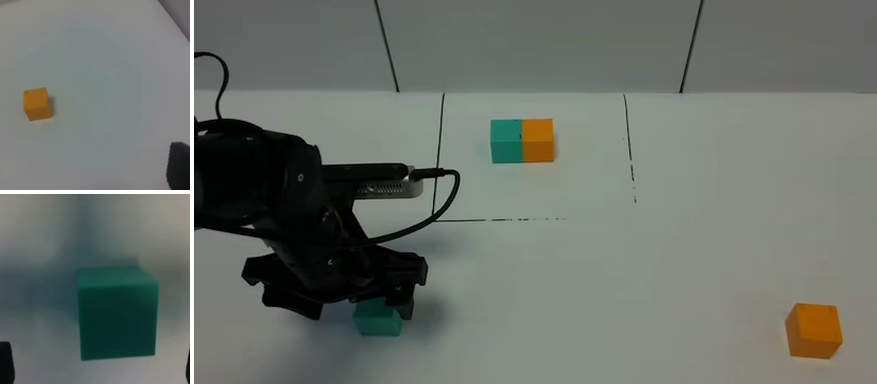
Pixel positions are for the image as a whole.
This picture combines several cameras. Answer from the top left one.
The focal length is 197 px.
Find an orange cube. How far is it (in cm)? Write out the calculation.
Position in the image: (37, 104)
Edge pixels: (34, 89), (39, 119)
Size in pixels = √((39 − 34)² + (119 − 89)²) = 30 px
Actual size ≈ 3.8 cm
Depth = focal length × actual size ÷ size in pixels = 197 × 3.8 ÷ 30 = 25.0 cm
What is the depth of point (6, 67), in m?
0.315
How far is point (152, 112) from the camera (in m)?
0.237
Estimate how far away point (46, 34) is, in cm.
35.6
